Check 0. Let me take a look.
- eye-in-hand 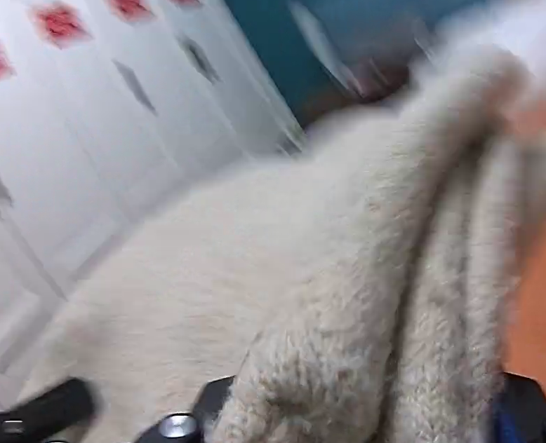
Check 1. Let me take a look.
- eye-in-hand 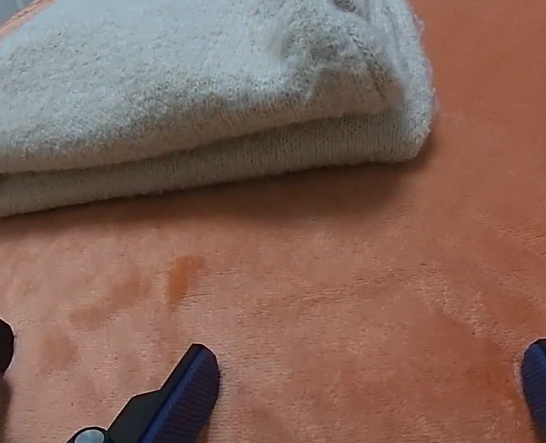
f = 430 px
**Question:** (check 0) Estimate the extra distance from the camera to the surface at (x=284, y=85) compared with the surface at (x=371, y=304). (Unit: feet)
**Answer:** 6.8 feet

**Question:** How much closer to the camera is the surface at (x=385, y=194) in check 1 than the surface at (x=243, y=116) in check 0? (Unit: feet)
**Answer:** 6.2 feet

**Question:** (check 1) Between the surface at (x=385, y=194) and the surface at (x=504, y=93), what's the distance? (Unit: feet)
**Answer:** 0.3 feet

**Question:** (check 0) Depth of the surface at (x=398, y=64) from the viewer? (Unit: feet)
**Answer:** 4.3 feet

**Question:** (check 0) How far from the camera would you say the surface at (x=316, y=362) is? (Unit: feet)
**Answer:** 0.3 feet

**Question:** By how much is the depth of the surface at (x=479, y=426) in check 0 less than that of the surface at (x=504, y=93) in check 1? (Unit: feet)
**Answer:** 0.4 feet

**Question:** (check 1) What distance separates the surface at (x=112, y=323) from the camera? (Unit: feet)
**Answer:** 0.5 feet

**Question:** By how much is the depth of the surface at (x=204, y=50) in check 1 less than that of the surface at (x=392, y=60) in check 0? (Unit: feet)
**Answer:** 3.8 feet

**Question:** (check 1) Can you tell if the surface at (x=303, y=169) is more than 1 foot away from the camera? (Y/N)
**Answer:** N

